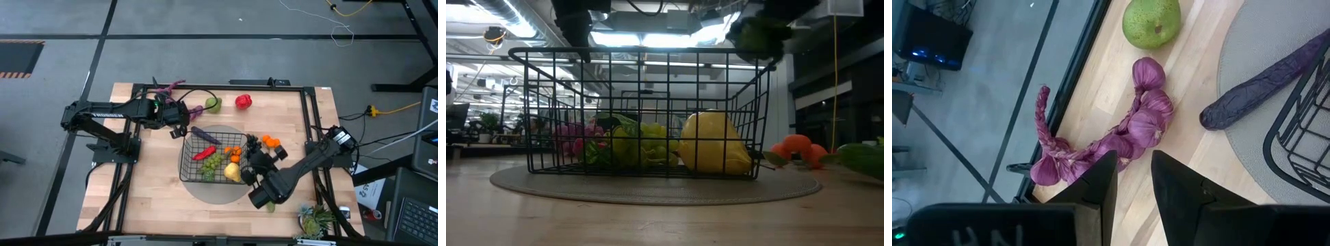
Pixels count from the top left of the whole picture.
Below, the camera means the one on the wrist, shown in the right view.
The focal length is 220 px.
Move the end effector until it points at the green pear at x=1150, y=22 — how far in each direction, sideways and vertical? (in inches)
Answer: right by 1.5 inches, up by 3.3 inches
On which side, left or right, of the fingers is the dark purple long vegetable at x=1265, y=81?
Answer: right
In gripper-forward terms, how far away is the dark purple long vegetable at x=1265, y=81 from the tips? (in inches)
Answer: 5.9 inches
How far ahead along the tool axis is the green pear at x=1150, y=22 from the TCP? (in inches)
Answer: 8.6 inches
